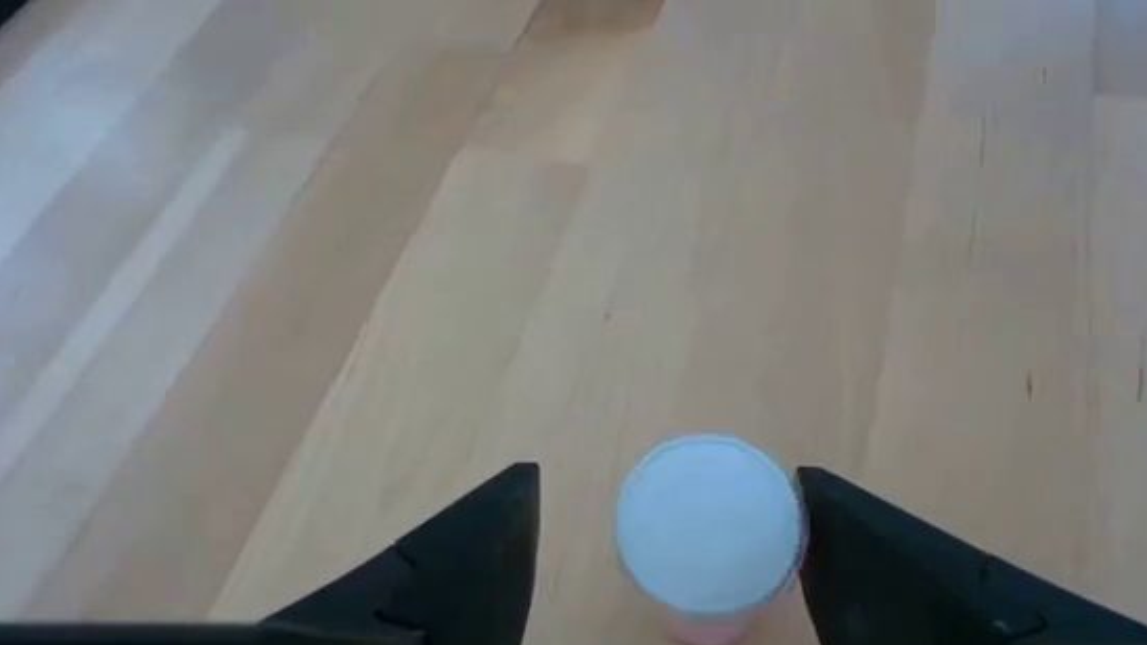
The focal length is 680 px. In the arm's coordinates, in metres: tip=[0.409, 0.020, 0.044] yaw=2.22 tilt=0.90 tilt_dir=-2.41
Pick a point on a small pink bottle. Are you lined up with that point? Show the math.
Small pink bottle: pixel (710, 532)
Spot straight below the gripper: (669, 501)
Error right in the image ~ 0.006 m
Error up in the image ~ -0.008 m
Image right, in the arm's axes = (cos(yaw), sin(yaw)) = (cos(2.22), sin(2.22)) = (-0.605, 0.797)
Image up, in the arm's axes = (-sin(yaw), cos(yaw)) = (-0.797, -0.605)
Move = error right * image right + error up * image up = 0.006 * (-0.605, 0.797) + (-0.008) * (-0.797, -0.605) = (0.003, 0.010) m
New position = tip + move = (0.409, 0.020) + (0.003, 0.010) = (0.412, 0.030) m
Length of the move = sqrt(0.003**2 + 0.010**2) = 0.010 m
Lined up (within 0.02 m)? 0.010 < 0.02, so yes
